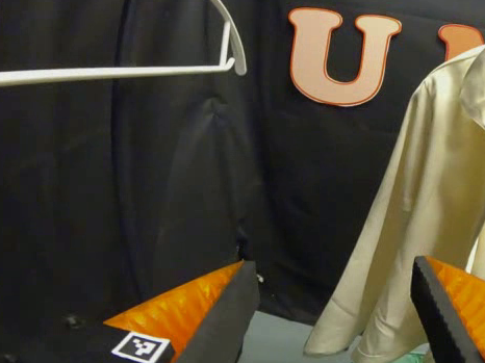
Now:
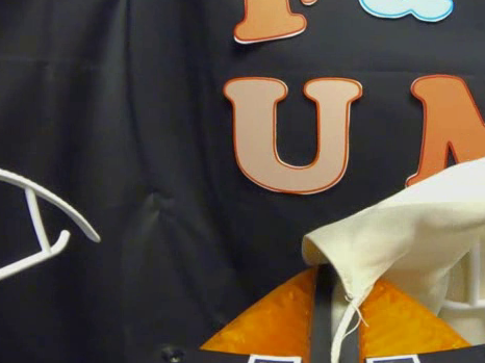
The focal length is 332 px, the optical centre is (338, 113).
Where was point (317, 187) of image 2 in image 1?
[355, 101]
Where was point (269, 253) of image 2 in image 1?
[301, 162]
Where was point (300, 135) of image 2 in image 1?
[347, 57]
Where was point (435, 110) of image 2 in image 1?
[455, 52]
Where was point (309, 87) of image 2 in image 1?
[360, 21]
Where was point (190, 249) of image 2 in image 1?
[232, 152]
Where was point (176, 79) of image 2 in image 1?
[245, 7]
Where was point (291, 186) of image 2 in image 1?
[334, 99]
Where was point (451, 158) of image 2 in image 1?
hidden
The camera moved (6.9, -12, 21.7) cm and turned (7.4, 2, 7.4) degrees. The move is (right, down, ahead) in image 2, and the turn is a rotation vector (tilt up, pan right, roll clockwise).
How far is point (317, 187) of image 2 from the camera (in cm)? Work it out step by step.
Match in image 1: (355, 101)
Lens distortion: too large to triangulate
Depth ≈ 82.5 cm
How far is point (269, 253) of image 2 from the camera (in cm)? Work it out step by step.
Match in image 1: (301, 162)
Lens distortion: too large to triangulate
Depth ≈ 88.6 cm
